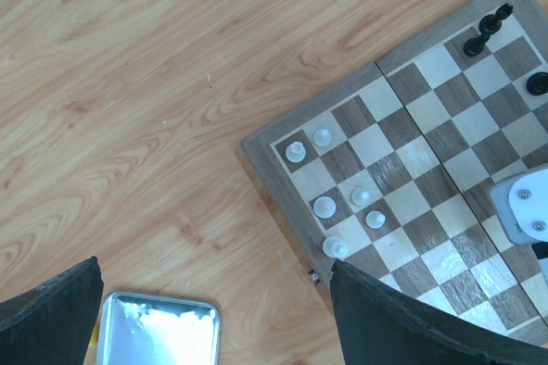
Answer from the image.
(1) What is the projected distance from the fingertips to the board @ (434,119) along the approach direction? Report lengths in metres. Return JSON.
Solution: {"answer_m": 0.215}
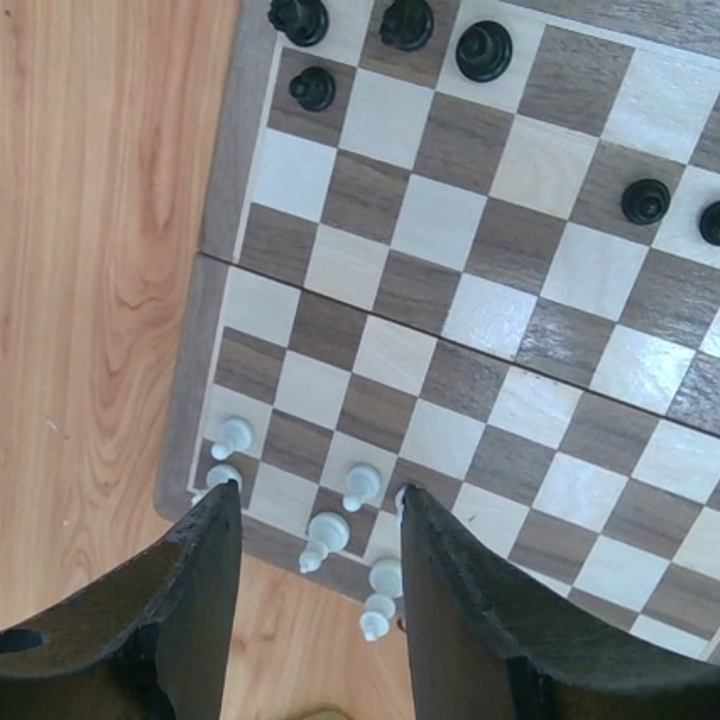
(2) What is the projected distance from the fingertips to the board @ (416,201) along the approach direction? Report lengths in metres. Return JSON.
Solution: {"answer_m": 0.161}
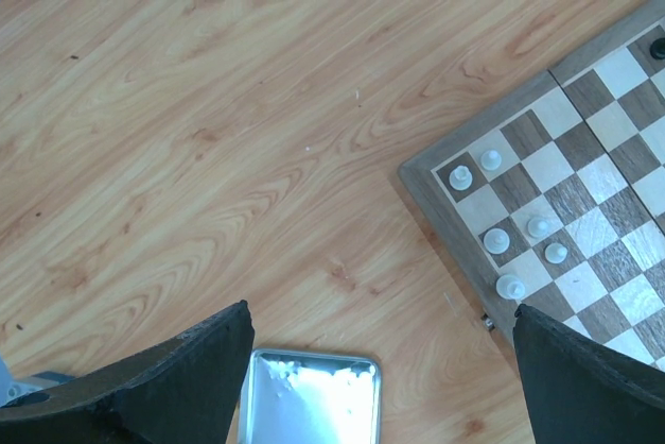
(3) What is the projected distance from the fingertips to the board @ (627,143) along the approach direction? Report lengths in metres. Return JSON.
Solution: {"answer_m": 0.211}
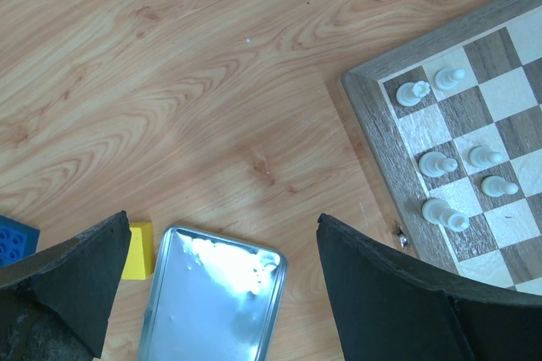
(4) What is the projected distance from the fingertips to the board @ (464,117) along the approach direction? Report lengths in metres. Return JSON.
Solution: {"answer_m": 0.112}
